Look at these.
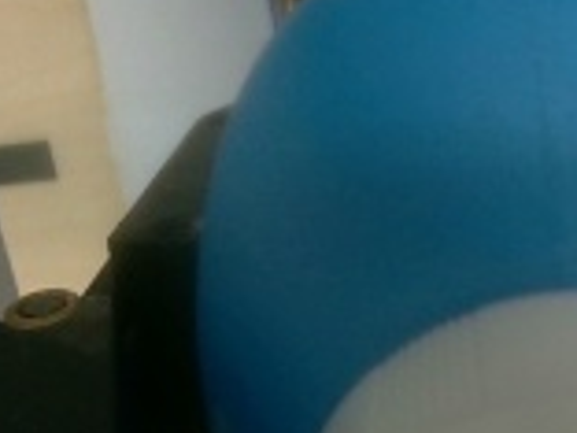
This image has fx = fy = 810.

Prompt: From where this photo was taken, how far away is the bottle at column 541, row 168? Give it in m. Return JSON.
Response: {"answer_m": 0.065}

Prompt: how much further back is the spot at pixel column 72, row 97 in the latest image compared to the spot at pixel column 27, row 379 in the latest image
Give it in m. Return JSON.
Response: {"answer_m": 0.357}

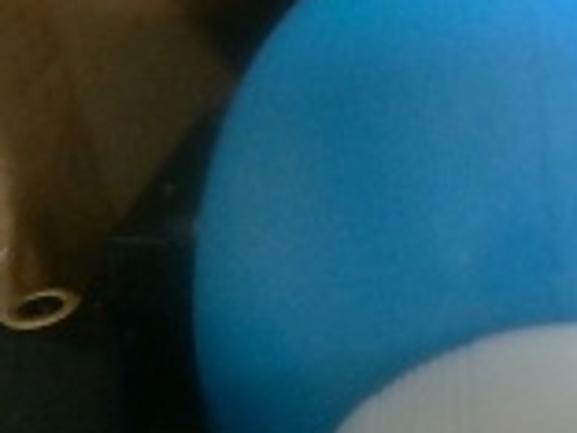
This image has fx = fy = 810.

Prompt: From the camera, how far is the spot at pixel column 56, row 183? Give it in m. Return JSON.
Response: {"answer_m": 0.075}

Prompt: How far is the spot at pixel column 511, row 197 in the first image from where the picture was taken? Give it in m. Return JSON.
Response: {"answer_m": 0.065}

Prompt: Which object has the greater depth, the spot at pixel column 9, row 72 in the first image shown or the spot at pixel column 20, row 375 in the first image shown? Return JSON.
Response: {"answer": "spot at pixel column 9, row 72 in the first image shown"}

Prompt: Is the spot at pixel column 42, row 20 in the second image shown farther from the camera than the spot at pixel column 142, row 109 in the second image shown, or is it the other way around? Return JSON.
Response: {"answer": "spot at pixel column 142, row 109 in the second image shown"}

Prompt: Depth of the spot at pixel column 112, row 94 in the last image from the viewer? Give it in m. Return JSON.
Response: {"answer_m": 0.087}

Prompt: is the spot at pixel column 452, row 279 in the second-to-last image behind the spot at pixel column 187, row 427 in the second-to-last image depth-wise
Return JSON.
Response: {"answer": false}

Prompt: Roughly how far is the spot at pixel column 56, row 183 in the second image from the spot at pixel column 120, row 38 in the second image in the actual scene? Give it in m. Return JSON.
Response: {"answer_m": 0.022}

